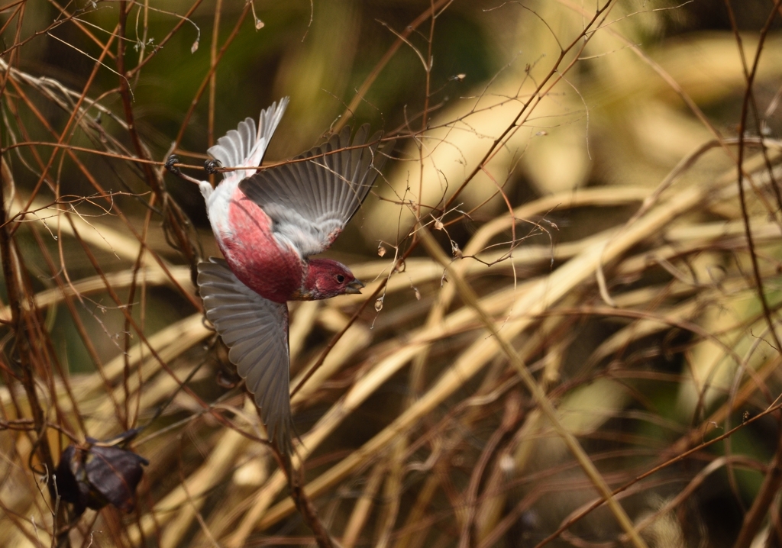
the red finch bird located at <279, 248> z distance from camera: 62 cm
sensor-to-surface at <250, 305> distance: 64 cm
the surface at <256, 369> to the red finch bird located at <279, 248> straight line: 7 cm
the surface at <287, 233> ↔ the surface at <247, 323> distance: 6 cm
